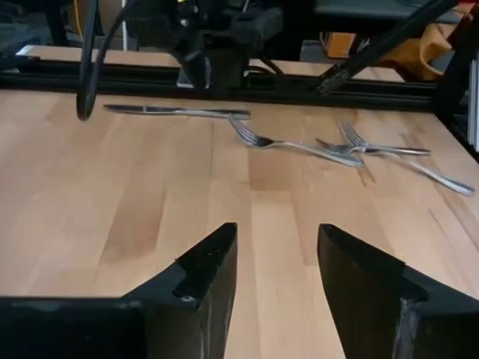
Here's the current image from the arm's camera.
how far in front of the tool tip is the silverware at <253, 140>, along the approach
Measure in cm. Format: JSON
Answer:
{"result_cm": 33.6}
